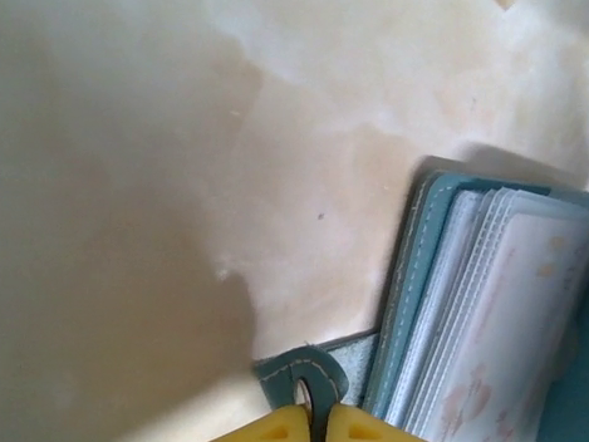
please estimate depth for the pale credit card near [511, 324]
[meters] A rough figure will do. 0.13 m
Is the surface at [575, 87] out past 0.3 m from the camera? nope
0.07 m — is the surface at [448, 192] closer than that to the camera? nope
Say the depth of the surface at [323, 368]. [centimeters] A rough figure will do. 9 cm
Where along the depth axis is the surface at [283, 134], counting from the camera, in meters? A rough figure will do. 0.09 m
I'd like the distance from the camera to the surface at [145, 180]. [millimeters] 76 mm
